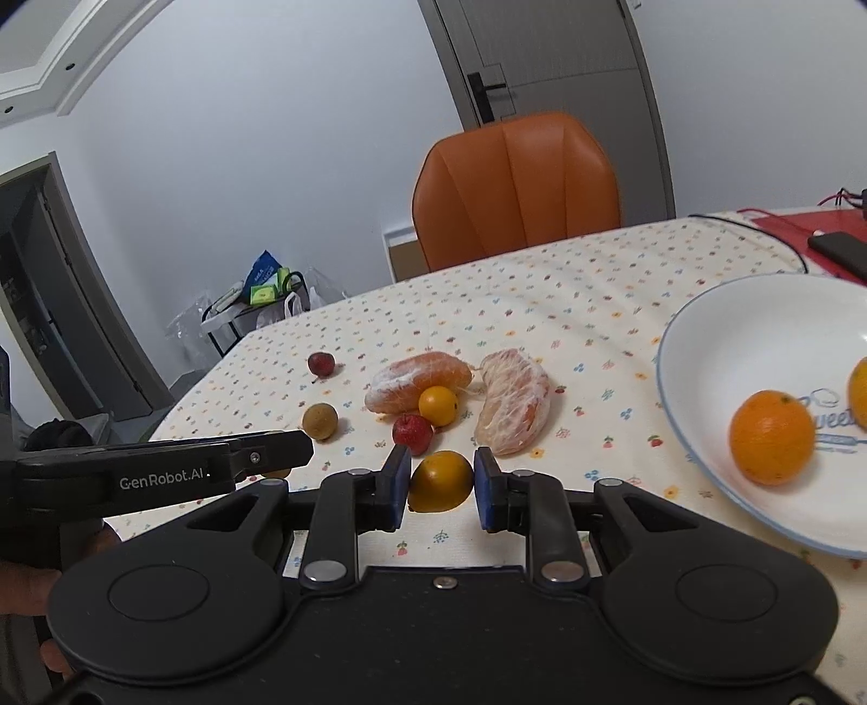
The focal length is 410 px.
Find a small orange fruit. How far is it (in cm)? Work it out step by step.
Position in the image: (438, 402)
Endpoints: (422, 392), (454, 418)
Apparent span = √((454 − 422)² + (418 − 392)²) = 41 px
Physical span ≈ 2.6 cm
Depth = focal length × physical span ÷ apparent span = 410 × 2.6 ÷ 41 = 26.0 cm
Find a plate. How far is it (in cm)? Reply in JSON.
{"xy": [793, 334], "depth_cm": 18.7}
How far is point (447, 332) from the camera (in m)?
0.364
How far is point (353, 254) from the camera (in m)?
1.939
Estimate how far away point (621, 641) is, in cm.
4.0
